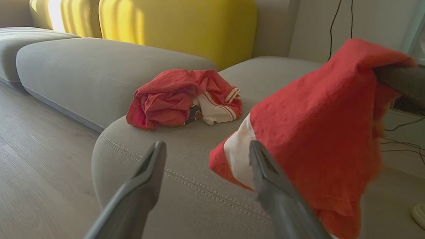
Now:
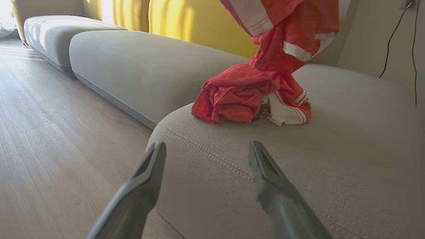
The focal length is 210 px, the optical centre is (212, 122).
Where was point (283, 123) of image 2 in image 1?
[214, 122]
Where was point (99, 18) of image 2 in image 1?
[49, 26]
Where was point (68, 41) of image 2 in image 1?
[14, 55]
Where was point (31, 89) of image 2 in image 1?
out of view
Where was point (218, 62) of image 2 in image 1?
[168, 64]
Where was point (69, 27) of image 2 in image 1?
[13, 41]
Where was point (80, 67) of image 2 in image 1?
[30, 82]
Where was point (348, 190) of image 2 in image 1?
hidden
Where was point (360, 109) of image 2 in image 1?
hidden
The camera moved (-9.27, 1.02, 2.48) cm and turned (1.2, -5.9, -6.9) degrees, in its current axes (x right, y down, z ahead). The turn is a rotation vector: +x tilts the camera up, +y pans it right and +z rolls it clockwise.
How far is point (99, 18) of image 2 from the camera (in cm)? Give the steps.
Match in image 1: (49, 26)
Lens distortion: too large to triangulate
Depth ≈ 211.3 cm
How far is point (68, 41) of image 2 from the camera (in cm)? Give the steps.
Match in image 1: (14, 55)
Lens distortion: too large to triangulate
Depth ≈ 140.2 cm
